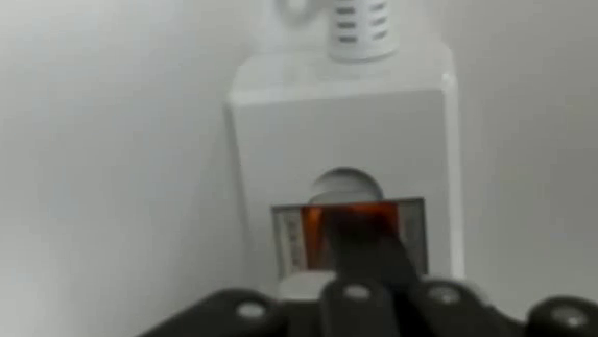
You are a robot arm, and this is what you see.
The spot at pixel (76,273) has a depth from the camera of 22.7 cm.
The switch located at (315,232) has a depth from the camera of 16.9 cm.
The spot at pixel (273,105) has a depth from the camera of 15.8 cm.
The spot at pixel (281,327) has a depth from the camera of 12.1 cm.
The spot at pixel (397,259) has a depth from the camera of 14.6 cm.
